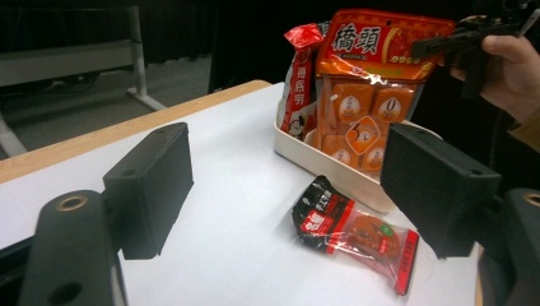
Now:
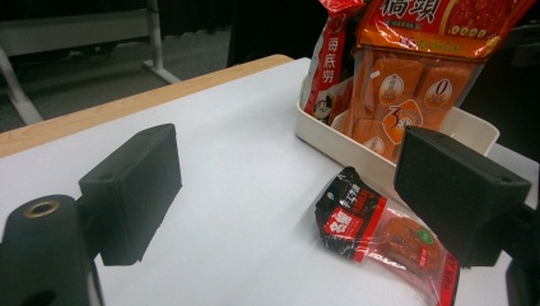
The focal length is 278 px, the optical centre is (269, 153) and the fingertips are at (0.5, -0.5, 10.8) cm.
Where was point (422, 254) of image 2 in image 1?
[382, 243]
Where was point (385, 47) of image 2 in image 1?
[340, 75]
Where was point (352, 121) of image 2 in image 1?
[320, 137]
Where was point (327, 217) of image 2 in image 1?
[303, 218]
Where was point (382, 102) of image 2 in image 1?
[343, 120]
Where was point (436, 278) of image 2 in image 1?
[394, 263]
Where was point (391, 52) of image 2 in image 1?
[345, 79]
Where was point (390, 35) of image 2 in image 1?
[342, 65]
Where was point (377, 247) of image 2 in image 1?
[345, 240]
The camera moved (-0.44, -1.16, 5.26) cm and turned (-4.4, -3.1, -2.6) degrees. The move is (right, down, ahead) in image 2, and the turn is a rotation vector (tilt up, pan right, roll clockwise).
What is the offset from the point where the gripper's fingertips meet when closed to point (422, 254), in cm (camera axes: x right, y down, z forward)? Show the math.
Match in image 1: (382, 243)
Lens distortion: small
Corrected for the turn = (382, 243) rotated by (4.4, 3.1, 2.6) degrees = (393, 227)
Parallax in x = 393 - 422 = -29 px
Pixels from centre = 393 - 269 = 124 px
Depth = (focal length × move right - pixels from centre × move ahead) / parallax = (278 × (-0.44) - 124 × 5.26) / (-29) = (-122.32 - 652.24) / (-29) = -774.56 / (-29) = 26.7 cm
Right of the camera = (x - centre x) × depth / focal length = (422 - 269) × 26.7 / 278 = 14.7 cm
Down from the camera = (y - centre y) × depth / focal length = (254 - 153) × 26.7 / 278 = 9.7 cm
Offset = (right, down, depth) - fingertips = (14.7, 9.7, 26.7) - (0.5, -0.5, 10.8) = (14.2, 10.2, 15.9) cm
Is that point where the fingertips would close? no
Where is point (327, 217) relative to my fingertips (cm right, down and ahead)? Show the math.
Match in image 1: (303, 218)
Lens distortion: small
Corrected for the turn = (303, 218) rotated by (4.4, 3.1, 2.6) degrees = (315, 198)
Parallax in y = 198 - 217 = -19 px
Pixels from centre = 198 - 153 = 45 px
Depth = (focal length × move down - pixels from centre × move ahead) / parallax = (278 × (-1.16) - 45 × 5.26) / (-19) = (-322.48 - 236.7) / (-19) = -559.18 / (-19) = 29.4 cm
Right of the camera = (x - centre x) × depth / focal length = (327 - 269) × 29.4 / 278 = 6.1 cm
Down from the camera = (y - centre y) × depth / focal length = (217 - 153) × 29.4 / 278 = 6.8 cm
Offset = (right, down, depth) - fingertips = (6.1, 6.8, 29.4) - (0.5, -0.5, 10.8) = (5.6, 7.3, 18.6) cm
Is that point where the fingertips would close? no
